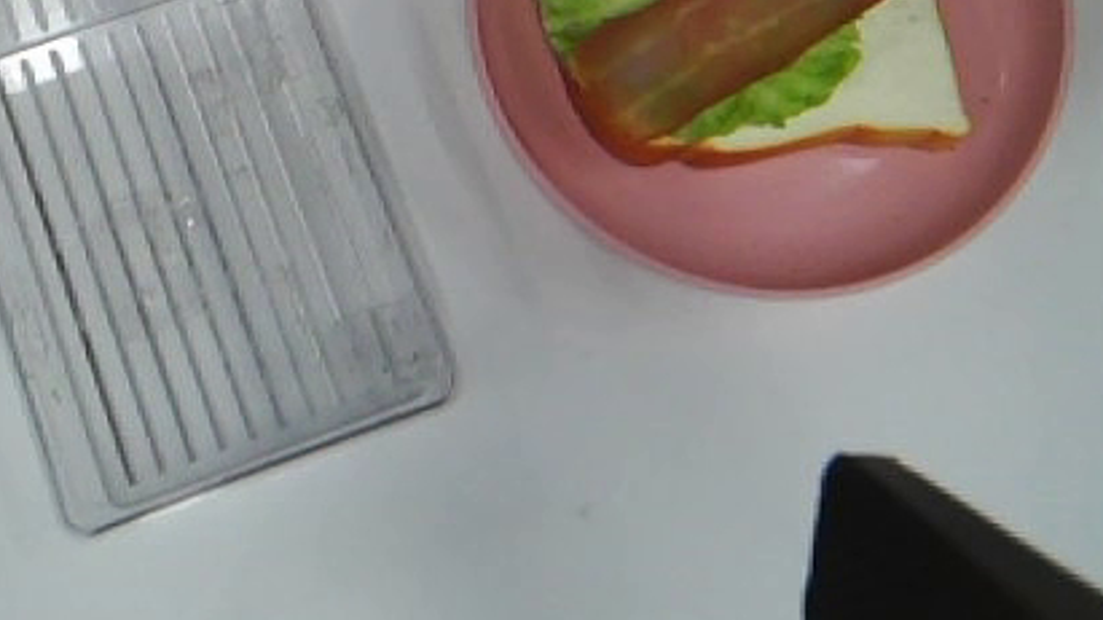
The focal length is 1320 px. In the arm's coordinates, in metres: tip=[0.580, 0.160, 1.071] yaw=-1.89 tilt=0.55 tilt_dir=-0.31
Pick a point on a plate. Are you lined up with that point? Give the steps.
Plate: at (833, 218)
Spot straight below the gripper: (343, 482)
Gap right in the picture: about 0.171 m
Gap up in the picture: about 0.093 m
Picture right, in the arm's axes = (cos(yaw), sin(yaw)) = (cos(-1.89), sin(-1.89)) = (-0.314, -0.949)
Picture up, in the arm's axes = (-sin(yaw), cos(yaw)) = (0.949, -0.314)
Move = gap right * picture right + gap up * picture up = 0.171 * (-0.314, -0.949) + 0.093 * (0.949, -0.314) = (0.035, -0.191) m
New position = tip + move = (0.580, 0.160) + (0.035, -0.191) = (0.615, -0.031) m
Distance to move = sqrt(0.035^2 + (-0.191)^2) = 0.194 m
Lined up (within 0.02 m)? 0.194 >= 0.02, so no
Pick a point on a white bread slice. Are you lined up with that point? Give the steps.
White bread slice: at (897, 97)
Spot straight below the gripper: (343, 482)
Gap right in the picture: about 0.188 m
Gap up in the picture: about 0.134 m
Picture right, in the arm's axes = (cos(yaw), sin(yaw)) = (cos(-1.89), sin(-1.89)) = (-0.314, -0.949)
Picture up, in the arm's axes = (-sin(yaw), cos(yaw)) = (0.949, -0.314)
Move = gap right * picture right + gap up * picture up = 0.188 * (-0.314, -0.949) + 0.134 * (0.949, -0.314) = (0.068, -0.220) m
New position = tip + move = (0.580, 0.160) + (0.068, -0.220) = (0.648, -0.060) m
Distance to move = sqrt(0.068^2 + (-0.220)^2) = 0.230 m
Lined up (within 0.02 m)? 0.230 >= 0.02, so no
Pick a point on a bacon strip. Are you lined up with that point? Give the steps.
Bacon strip: at (736, 22)
Spot straight below the gripper: (343, 482)
Gap right in the picture: about 0.133 m
Gap up in the picture: about 0.159 m
Picture right, in the arm's axes = (cos(yaw), sin(yaw)) = (cos(-1.89), sin(-1.89)) = (-0.314, -0.949)
Picture up, in the arm's axes = (-sin(yaw), cos(yaw)) = (0.949, -0.314)
Move = gap right * picture right + gap up * picture up = 0.133 * (-0.314, -0.949) + 0.159 * (0.949, -0.314) = (0.109, -0.176) m
New position = tip + move = (0.580, 0.160) + (0.109, -0.176) = (0.689, -0.016) m
Distance to move = sqrt(0.109^2 + (-0.176)^2) = 0.207 m
Lined up (within 0.02 m)? 0.207 >= 0.02, so no
